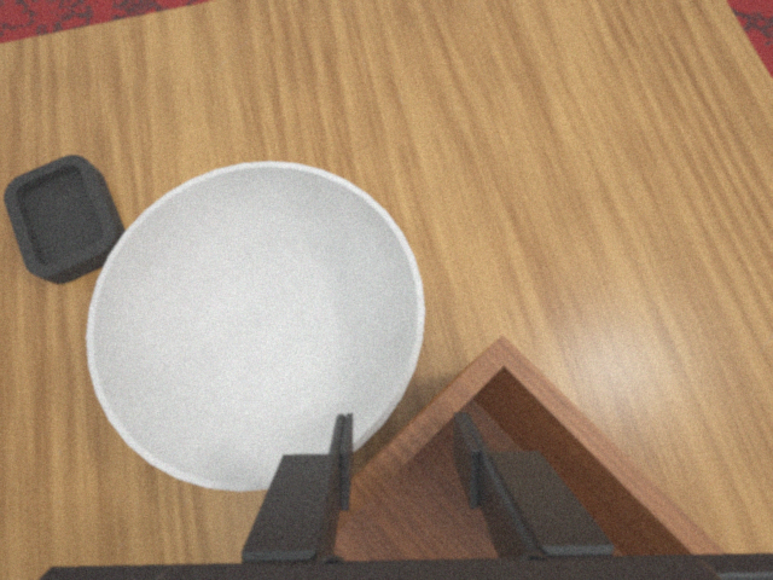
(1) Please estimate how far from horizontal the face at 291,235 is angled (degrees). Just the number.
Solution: 51
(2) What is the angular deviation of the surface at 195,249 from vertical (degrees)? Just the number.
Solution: 28
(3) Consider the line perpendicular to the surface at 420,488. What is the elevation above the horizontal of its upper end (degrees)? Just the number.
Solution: 90
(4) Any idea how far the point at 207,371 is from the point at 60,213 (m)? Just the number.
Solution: 0.152
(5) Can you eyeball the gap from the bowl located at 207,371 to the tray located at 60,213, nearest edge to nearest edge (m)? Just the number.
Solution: 0.056
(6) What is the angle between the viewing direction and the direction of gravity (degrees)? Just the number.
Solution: 17
